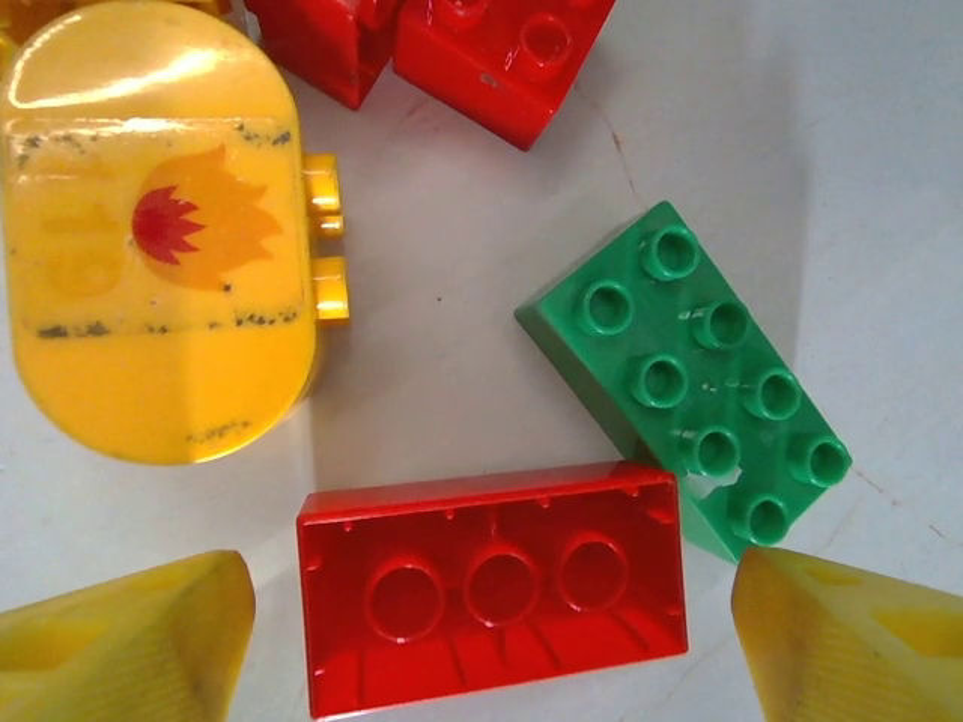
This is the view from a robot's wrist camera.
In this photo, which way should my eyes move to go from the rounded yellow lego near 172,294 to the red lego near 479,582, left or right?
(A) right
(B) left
A
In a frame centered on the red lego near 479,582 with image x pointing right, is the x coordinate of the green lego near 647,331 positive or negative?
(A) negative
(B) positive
B
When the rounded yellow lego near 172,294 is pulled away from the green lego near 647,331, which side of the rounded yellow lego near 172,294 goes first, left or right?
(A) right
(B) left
B
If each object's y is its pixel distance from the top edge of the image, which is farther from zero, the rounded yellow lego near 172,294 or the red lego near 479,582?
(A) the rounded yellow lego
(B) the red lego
B
